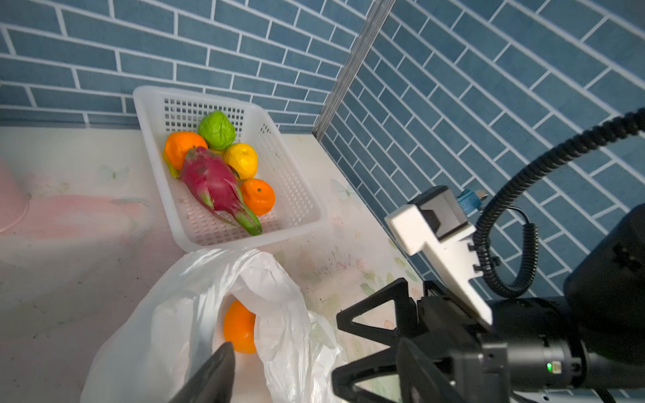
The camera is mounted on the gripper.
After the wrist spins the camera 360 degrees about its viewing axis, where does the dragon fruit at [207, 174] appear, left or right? left
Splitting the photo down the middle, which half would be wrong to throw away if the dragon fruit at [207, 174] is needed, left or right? left
